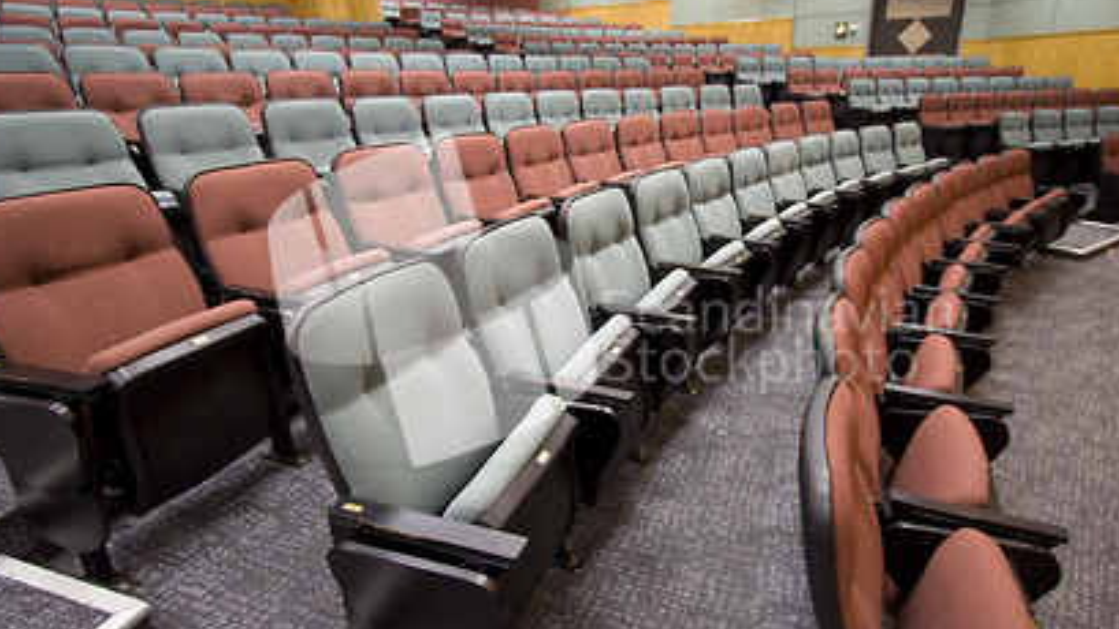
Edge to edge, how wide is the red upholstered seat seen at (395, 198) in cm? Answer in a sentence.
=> The real width of the red upholstered seat seen at (395, 198) is roughly 54 centimeters.
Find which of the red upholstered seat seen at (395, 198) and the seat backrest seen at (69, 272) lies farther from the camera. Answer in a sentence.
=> Of the two, the red upholstered seat seen at (395, 198) and the seat backrest seen at (69, 272), the farther is the red upholstered seat.
